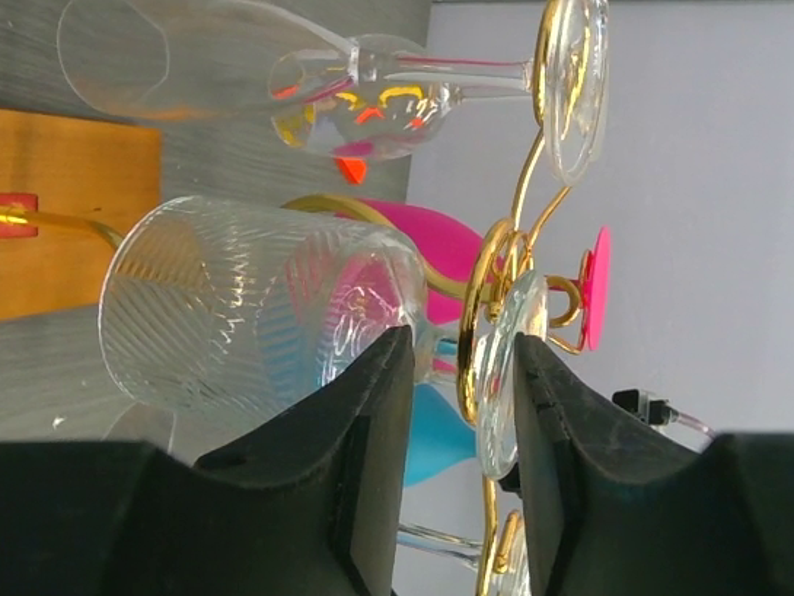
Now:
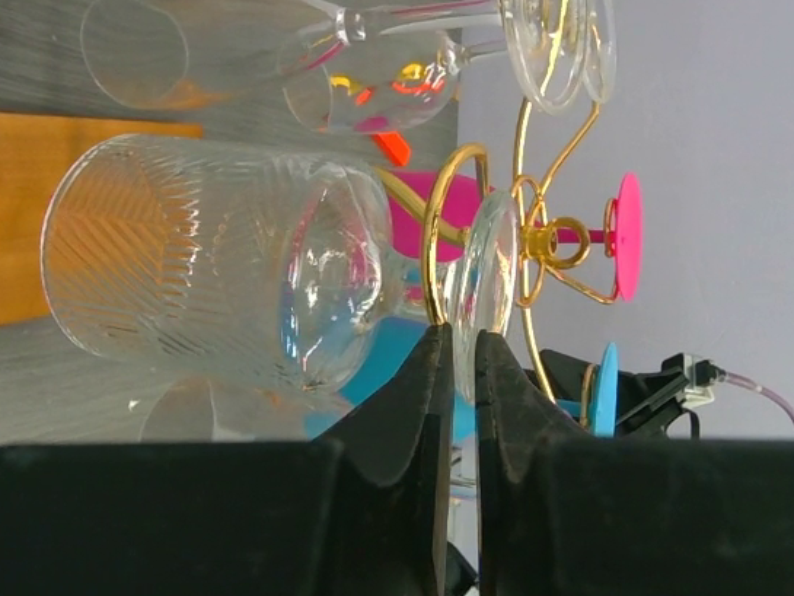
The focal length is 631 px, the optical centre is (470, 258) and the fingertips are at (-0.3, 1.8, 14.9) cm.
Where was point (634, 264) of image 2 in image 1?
[600, 315]
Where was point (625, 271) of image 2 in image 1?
[594, 323]
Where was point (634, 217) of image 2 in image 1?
[604, 271]
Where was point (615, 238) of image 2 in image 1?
[588, 290]
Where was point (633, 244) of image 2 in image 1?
[601, 296]
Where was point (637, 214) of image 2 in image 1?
[606, 267]
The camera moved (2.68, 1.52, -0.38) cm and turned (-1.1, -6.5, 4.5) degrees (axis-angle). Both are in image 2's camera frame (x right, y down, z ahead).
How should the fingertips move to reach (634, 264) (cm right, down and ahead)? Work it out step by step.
In image 1: (600, 315)
Lens distortion: small
Without the rotation = (600, 315) rotated by (1.1, 6.5, -4.5) degrees = (680, 291)
Shift in x = 680 - 634 = 46 px
Pixels from centre = 680 - 470 = 210 px
Depth = (focal length * move right - pixels from centre * move ahead) / shift = (631 * 2.68 - 210 * (-0.38)) / 46 = (1691.08 - (-79.8)) / 46 = 1770.88 / 46 = 38.5 cm
Right of the camera = (x - centre x) * depth / focal length = (634 - 470) * 38.5 / 631 = 10.0 cm
Down from the camera = (y - centre y) * depth / focal length = (264 - 258) * 38.5 / 631 = 0.4 cm
Offset = (right, down, depth) - fingertips = (10.0, 0.4, 38.5) - (-0.3, 1.8, 14.9) = (10.3, -1.4, 23.6) cm
If I closed now, would that point be between the fingertips? no
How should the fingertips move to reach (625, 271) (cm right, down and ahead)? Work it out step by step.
In image 1: (594, 323)
Lens distortion: small
Without the rotation = (594, 323) rotated by (1.1, 6.5, -4.5) degrees = (674, 299)
Shift in x = 674 - 625 = 49 px
Pixels from centre = 674 - 470 = 204 px
Depth = (focal length * move right - pixels from centre * move ahead) / shift = (631 * 2.68 - 204 * (-0.38)) / 49 = (1691.08 - (-77.52)) / 49 = 1768.6 / 49 = 36.1 cm
Right of the camera = (x - centre x) * depth / focal length = (625 - 470) * 36.1 / 631 = 8.9 cm
Down from the camera = (y - centre y) * depth / focal length = (271 - 258) * 36.1 / 631 = 0.7 cm
Offset = (right, down, depth) - fingertips = (8.9, 0.7, 36.1) - (-0.3, 1.8, 14.9) = (9.2, -1.1, 21.2) cm
If I closed now, would that point be between the fingertips? no
